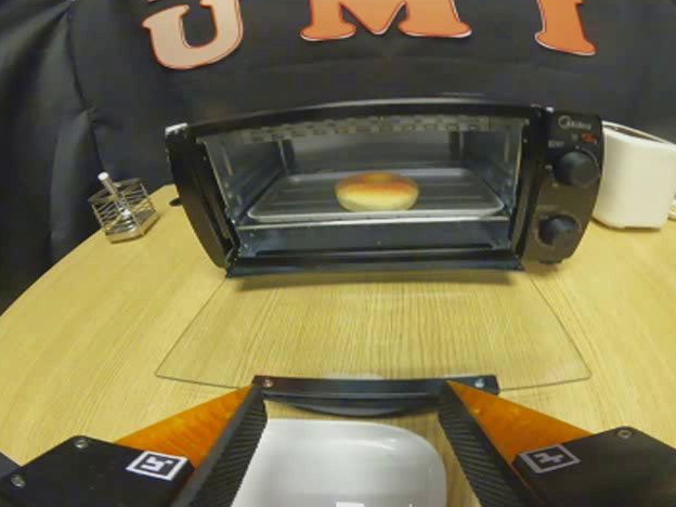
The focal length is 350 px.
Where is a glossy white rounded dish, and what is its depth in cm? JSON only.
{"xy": [339, 499], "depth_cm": 16.3}
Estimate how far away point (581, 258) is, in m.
0.322
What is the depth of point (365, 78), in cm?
65.4
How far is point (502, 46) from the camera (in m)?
0.543
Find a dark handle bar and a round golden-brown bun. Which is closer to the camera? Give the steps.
Dark handle bar: pixel (366, 388), depth ≈ 19.6 cm
Round golden-brown bun: pixel (377, 191), depth ≈ 31.9 cm
Compare the depths: 19.6 < 31.9
Closer: dark handle bar
